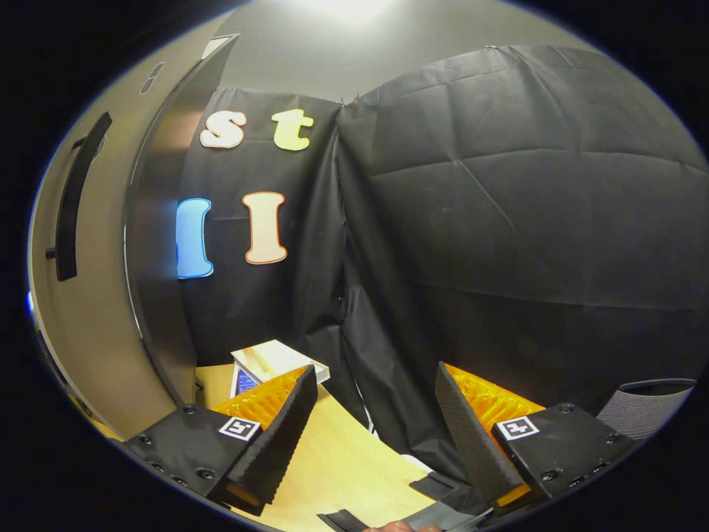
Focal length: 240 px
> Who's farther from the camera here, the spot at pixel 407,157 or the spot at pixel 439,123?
spot at pixel 407,157
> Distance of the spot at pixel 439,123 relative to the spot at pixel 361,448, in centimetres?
94.7
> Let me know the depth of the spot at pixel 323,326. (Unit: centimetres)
99.1
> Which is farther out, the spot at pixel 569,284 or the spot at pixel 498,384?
spot at pixel 498,384
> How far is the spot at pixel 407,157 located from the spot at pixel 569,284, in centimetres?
56.9
